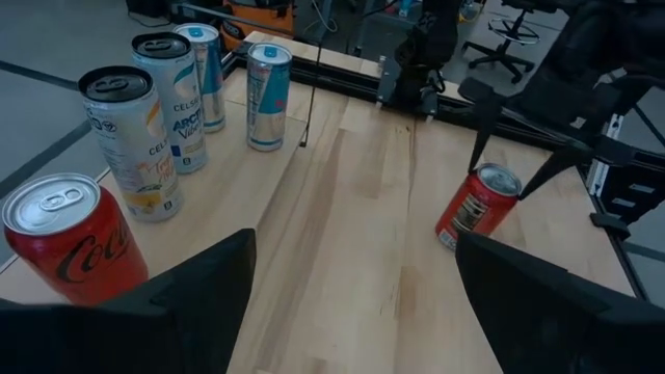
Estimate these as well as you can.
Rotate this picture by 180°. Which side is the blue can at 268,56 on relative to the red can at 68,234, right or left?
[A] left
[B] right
A
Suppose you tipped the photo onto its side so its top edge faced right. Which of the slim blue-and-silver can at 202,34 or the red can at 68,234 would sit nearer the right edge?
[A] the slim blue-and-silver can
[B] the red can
A
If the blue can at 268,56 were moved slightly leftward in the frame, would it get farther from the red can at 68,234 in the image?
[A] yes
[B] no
B
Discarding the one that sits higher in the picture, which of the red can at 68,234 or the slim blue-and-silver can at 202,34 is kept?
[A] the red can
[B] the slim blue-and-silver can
A
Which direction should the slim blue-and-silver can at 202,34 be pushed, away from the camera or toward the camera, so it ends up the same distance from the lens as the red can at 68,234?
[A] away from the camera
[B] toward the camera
B
